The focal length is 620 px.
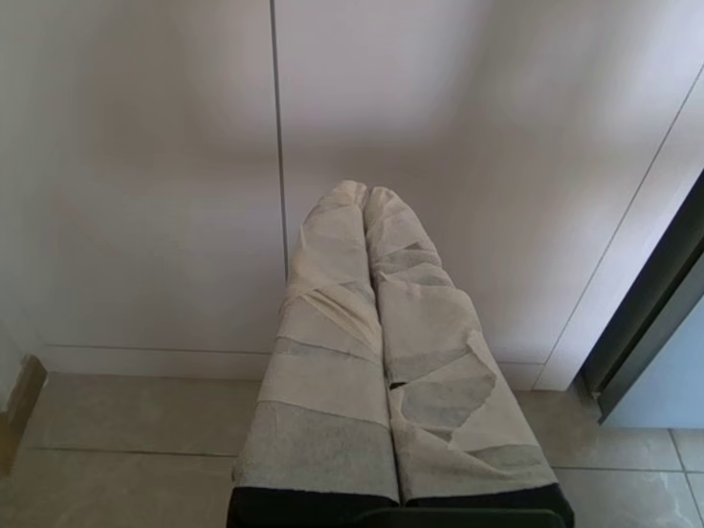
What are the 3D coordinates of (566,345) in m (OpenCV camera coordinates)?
(0.374, 0.142, 1.153)

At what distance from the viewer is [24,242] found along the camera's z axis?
0.878 m

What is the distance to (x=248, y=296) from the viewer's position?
3.336 feet

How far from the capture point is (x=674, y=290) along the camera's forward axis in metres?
0.970

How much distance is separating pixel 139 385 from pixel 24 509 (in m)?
0.280

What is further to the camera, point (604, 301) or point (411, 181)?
point (604, 301)

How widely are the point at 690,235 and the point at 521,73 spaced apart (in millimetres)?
392

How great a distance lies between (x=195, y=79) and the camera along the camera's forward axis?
0.688 meters

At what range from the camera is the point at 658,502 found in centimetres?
116.7

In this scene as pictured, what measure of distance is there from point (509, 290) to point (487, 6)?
0.498 metres

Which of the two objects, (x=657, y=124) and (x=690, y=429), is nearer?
(x=657, y=124)

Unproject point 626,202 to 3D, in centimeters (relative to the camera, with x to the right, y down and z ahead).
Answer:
(35.9, -8.3, 86.2)

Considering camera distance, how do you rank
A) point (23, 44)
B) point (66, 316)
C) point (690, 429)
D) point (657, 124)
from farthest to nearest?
1. point (690, 429)
2. point (66, 316)
3. point (657, 124)
4. point (23, 44)

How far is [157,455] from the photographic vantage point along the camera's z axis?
113.2cm

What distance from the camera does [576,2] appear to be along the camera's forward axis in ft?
2.078

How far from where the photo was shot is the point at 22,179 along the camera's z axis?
30.86 inches

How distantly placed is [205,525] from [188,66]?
0.774 meters

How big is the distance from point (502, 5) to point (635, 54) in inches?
6.37

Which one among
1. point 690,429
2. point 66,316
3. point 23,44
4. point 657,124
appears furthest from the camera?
point 690,429

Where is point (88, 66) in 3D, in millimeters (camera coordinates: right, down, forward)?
(-290, -217, 664)

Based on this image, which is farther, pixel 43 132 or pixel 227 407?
pixel 227 407

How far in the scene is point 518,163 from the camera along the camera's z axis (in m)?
0.804

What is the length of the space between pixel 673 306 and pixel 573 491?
1.350 ft
